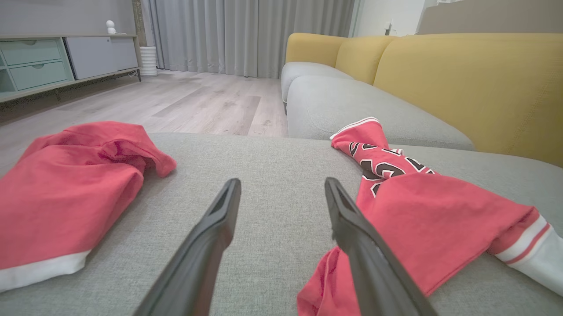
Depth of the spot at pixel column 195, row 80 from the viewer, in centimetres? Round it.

The camera is 287 centimetres from the spot at pixel column 195, row 80.

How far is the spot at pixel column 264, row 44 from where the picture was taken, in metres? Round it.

It's about 3.32 metres away.

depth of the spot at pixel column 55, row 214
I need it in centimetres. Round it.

Its depth is about 17 centimetres.

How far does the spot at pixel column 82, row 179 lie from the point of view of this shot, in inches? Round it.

8 inches, roughly.

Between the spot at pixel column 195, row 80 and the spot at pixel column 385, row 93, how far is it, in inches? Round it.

Roughly 101 inches.

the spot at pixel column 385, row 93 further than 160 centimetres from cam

nope

